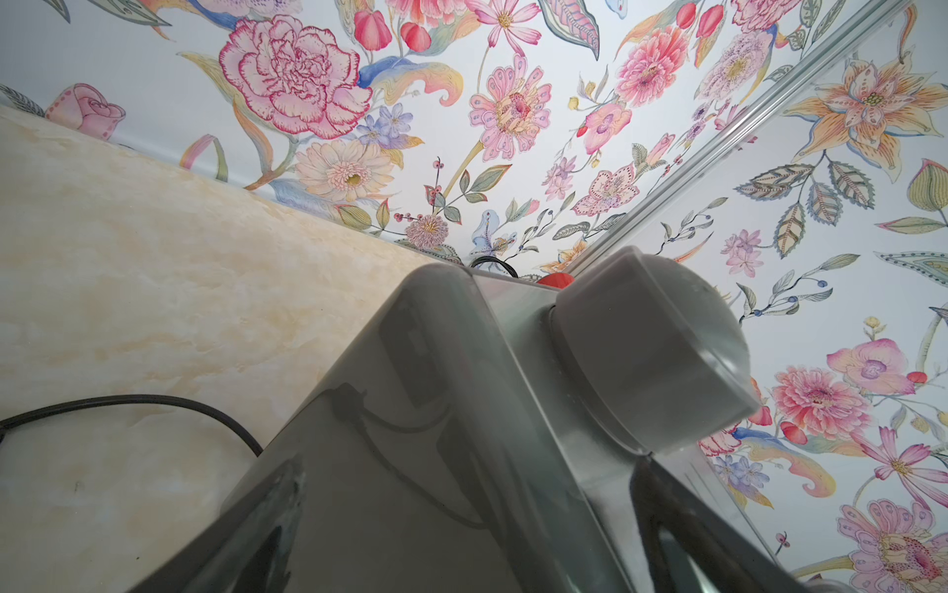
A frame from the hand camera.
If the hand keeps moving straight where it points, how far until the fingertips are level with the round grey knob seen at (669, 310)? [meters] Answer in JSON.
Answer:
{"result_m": 0.036}
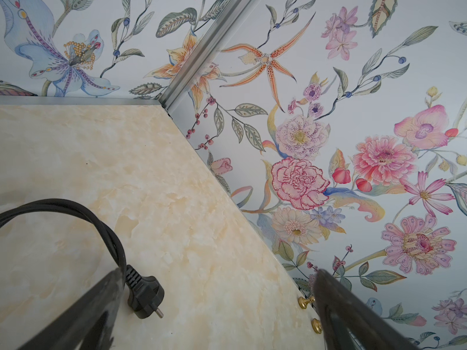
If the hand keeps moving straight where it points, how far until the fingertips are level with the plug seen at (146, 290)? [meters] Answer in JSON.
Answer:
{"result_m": 0.078}
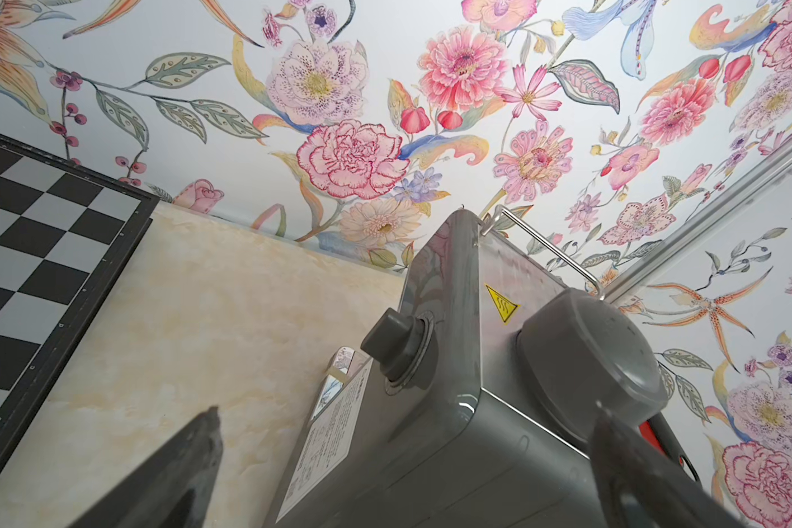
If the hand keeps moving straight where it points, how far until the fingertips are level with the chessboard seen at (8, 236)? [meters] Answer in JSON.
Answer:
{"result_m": 0.220}
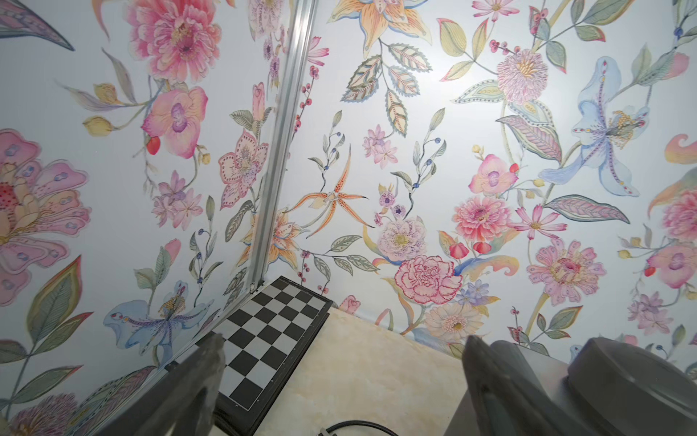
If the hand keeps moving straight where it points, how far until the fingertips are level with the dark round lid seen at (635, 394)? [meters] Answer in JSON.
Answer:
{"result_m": 0.037}
